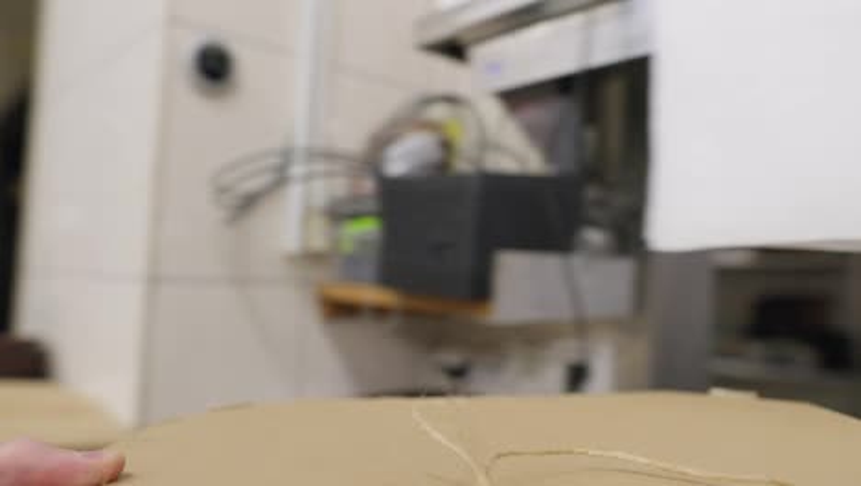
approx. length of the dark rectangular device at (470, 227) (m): 0.30
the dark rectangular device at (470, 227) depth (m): 1.20
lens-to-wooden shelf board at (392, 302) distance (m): 1.41
